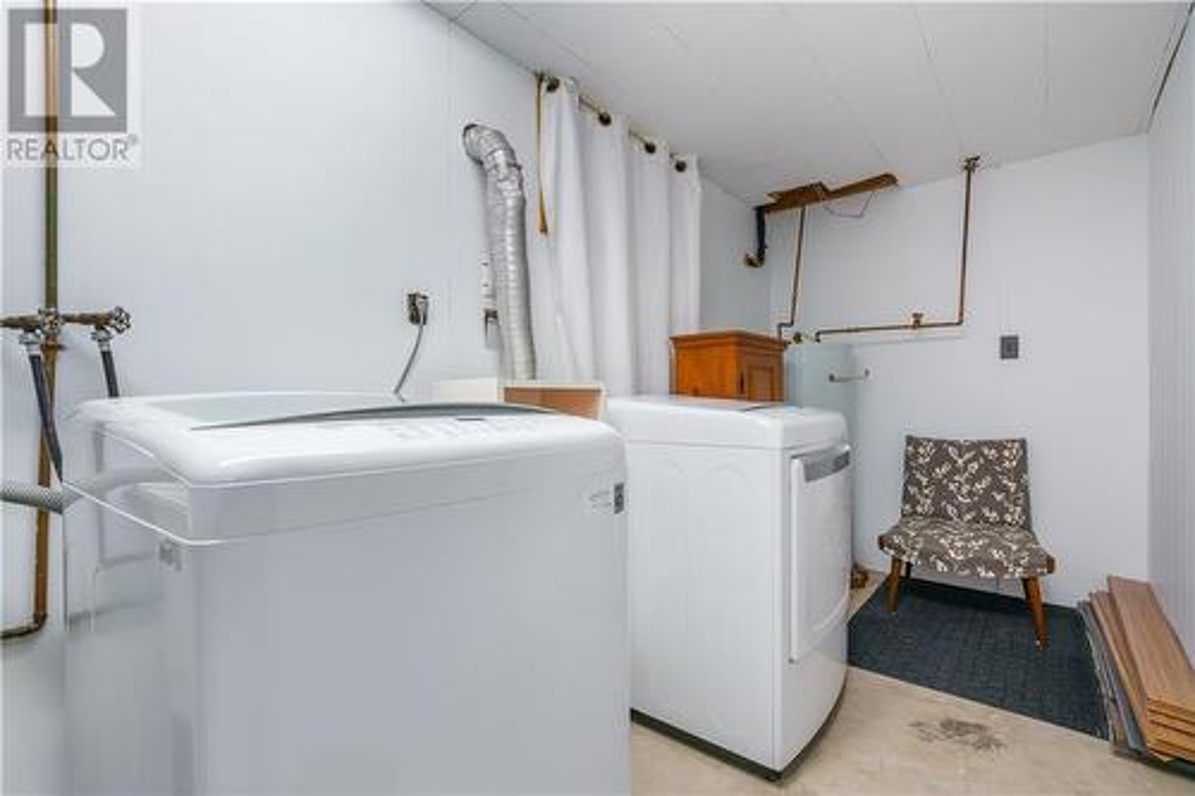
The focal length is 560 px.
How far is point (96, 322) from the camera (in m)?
1.06
